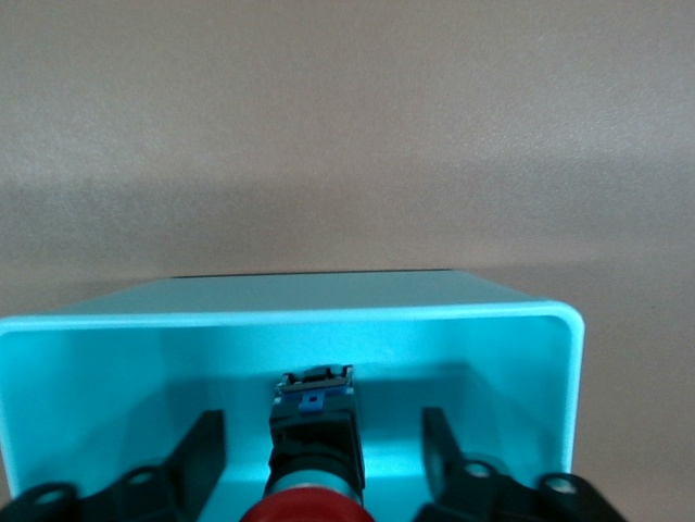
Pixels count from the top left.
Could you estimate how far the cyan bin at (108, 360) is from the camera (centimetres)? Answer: 14.0 cm.
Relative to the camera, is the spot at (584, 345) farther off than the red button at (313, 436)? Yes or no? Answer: Yes.
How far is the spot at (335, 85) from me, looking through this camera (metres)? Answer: 0.157 m.
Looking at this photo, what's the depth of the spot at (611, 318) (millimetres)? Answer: 176 mm.
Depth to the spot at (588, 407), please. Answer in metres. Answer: 0.184 m.
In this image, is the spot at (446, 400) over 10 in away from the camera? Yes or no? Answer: No.
